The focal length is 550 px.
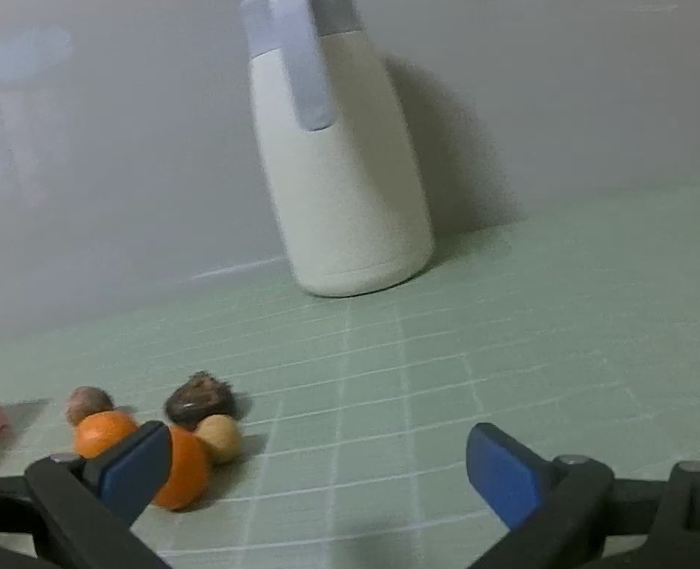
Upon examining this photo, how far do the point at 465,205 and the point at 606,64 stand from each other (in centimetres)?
21.5

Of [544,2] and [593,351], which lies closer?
[593,351]

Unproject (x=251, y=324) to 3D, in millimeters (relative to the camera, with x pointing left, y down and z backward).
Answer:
(82, 33, -452)

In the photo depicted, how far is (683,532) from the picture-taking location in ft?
0.203

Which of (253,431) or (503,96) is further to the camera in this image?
(503,96)

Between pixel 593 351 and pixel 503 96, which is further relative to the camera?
pixel 503 96

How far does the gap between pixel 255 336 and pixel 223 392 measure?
4.68 inches

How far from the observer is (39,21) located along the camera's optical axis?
51.3 cm

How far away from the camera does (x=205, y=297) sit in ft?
1.850

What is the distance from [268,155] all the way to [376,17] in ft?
0.626

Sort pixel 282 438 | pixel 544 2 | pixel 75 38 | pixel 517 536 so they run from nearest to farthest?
pixel 517 536 < pixel 282 438 < pixel 544 2 < pixel 75 38

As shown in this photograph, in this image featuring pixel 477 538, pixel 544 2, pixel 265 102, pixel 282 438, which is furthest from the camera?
pixel 544 2

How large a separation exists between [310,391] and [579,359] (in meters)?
0.157

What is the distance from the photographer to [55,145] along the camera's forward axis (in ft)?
1.833

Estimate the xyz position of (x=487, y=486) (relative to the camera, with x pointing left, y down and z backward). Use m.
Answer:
(-0.032, 0.045, -0.117)

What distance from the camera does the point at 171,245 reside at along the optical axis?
587 millimetres

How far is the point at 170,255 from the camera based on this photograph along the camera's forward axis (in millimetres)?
591

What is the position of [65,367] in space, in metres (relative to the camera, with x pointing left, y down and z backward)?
(0.266, 0.077, -0.465)

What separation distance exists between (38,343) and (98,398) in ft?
1.027

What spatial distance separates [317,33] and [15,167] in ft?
1.438

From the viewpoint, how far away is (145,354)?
450 mm

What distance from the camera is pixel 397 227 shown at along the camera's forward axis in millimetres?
440

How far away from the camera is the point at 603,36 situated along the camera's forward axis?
0.483 meters
